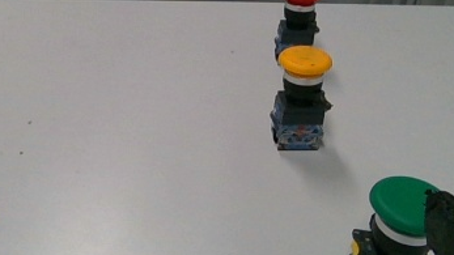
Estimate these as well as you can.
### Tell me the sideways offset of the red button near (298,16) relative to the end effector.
Something like 0.126 metres to the right.

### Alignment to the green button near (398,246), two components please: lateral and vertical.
Move 0.103 metres to the right and 0.112 metres down to align with the green button near (398,246).

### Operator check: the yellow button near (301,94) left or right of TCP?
The yellow button near (301,94)? right.

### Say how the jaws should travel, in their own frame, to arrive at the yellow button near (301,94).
The fingertips will meet the yellow button near (301,94) after a gripper-frame move of 0.095 metres to the right, 0.120 metres down and 0.243 metres forward.

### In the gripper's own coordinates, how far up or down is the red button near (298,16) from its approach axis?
The up/down offset of the red button near (298,16) from the tool axis, in the gripper frame, is 0.117 metres down.

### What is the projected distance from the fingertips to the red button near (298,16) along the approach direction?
About 0.384 metres.

